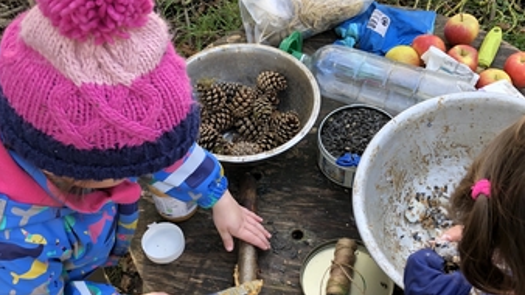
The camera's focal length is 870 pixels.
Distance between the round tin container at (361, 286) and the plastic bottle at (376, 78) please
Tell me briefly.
They're about 0.38m apart.
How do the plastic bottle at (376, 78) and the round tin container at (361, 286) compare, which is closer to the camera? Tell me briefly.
The round tin container.
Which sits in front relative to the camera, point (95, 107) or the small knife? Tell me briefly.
Point (95, 107) is the nearer one.
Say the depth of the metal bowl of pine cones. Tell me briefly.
It's about 1.35m away.
